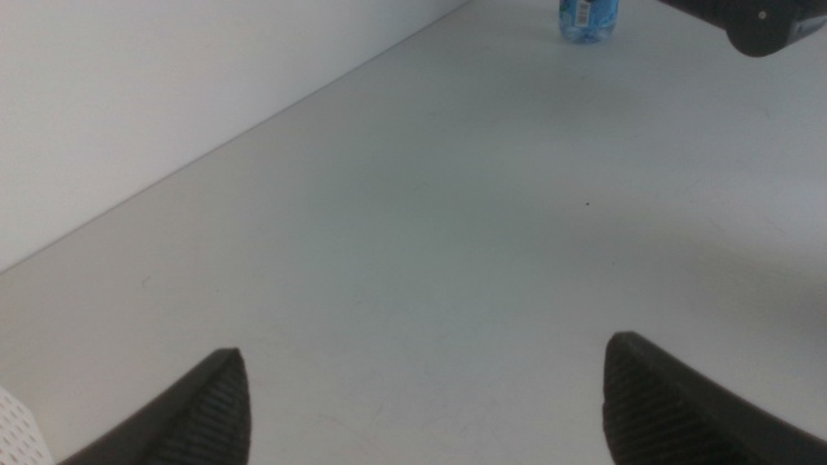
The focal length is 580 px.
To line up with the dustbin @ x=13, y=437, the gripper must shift left.
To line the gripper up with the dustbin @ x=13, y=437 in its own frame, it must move 219 mm down.
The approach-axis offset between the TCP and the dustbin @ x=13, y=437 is 244 mm.
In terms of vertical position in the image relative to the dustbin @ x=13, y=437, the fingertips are further up.
